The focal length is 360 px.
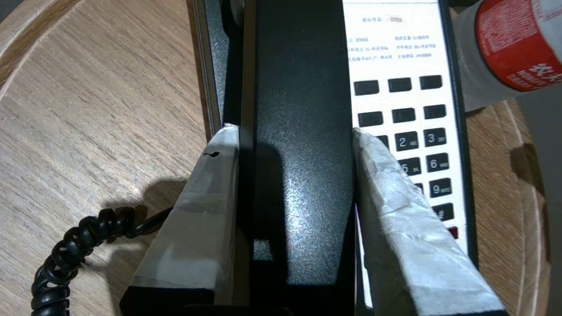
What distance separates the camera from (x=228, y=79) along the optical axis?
0.17 metres

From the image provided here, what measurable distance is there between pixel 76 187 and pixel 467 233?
8.96 inches

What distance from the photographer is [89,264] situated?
0.646 ft

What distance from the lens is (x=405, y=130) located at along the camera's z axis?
0.681 ft

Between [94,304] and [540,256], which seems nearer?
[94,304]

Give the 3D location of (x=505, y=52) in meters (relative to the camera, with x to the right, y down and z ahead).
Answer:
(0.124, -0.058, 0.202)

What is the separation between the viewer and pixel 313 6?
0.11m

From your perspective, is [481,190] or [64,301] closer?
[64,301]

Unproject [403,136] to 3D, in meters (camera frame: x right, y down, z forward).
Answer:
(0.069, -0.012, 0.207)

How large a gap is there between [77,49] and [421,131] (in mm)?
207

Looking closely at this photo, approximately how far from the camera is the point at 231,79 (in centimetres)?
16.6

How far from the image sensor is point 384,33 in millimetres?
205

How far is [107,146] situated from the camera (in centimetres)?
20.4

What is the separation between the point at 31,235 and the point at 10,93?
78mm

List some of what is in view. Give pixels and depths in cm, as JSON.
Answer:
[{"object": "phone handset", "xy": [294, 75], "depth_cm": 10.3}]

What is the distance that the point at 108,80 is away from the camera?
0.684ft

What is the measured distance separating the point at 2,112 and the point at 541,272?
0.39 m

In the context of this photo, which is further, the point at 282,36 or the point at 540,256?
the point at 540,256
